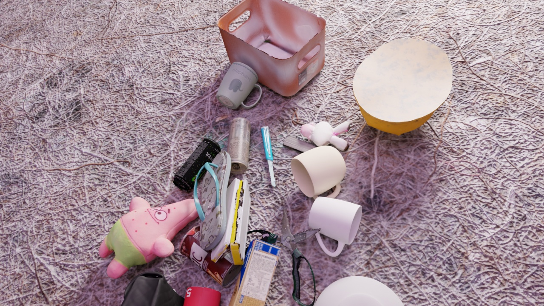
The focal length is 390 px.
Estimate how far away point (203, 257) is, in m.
0.754
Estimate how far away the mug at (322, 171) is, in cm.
85.3
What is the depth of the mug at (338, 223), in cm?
79.2
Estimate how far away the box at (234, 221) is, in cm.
79.6
